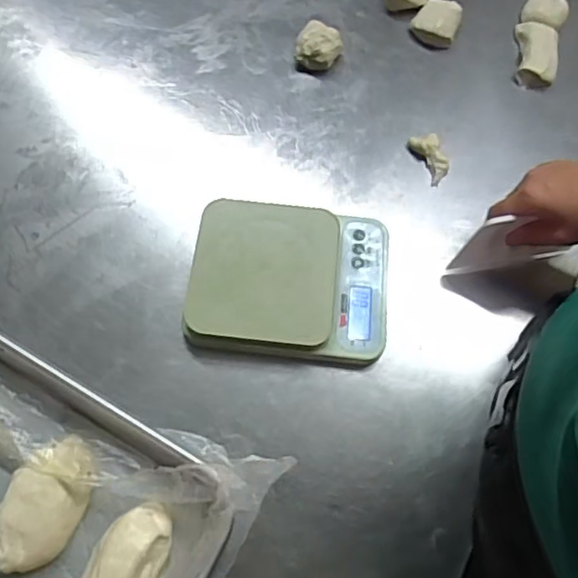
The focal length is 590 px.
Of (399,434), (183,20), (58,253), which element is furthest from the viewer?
(183,20)

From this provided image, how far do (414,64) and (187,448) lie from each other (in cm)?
49.0

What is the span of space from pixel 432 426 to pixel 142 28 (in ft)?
1.877

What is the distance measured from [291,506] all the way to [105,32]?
584mm

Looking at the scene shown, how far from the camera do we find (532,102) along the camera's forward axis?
651 mm

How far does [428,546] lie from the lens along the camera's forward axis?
546 mm

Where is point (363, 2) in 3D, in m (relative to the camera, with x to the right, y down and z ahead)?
(0.097, -0.369, 0.720)

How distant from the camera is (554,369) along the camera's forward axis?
35.5 centimetres

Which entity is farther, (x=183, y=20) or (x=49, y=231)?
(x=183, y=20)

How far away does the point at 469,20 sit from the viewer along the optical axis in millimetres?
693

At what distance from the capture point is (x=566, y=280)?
604 mm

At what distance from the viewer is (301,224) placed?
610 mm

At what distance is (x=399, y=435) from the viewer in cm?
54.1

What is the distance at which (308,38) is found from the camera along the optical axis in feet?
2.177

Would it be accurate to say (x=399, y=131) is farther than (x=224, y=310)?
Yes

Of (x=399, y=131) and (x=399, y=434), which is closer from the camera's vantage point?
(x=399, y=434)

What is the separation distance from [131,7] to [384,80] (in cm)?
34.2

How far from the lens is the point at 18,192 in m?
0.636

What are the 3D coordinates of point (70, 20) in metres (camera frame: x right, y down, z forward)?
(-0.279, -0.342, 0.713)

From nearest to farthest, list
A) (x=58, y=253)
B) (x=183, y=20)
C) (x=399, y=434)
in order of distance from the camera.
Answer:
(x=399, y=434), (x=58, y=253), (x=183, y=20)

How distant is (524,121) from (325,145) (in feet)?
0.742

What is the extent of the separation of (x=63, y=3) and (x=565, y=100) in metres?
0.631

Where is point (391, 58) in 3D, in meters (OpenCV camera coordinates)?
(0.125, -0.279, 0.684)
